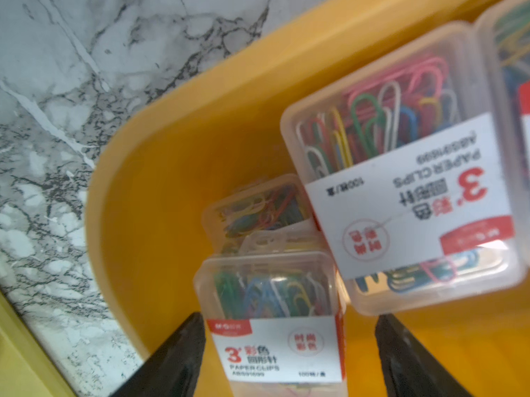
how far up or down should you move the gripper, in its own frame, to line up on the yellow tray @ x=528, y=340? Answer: 0.027 m down
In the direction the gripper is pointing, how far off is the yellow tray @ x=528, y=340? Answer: 0.010 m
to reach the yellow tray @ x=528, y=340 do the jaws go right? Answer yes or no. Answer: yes
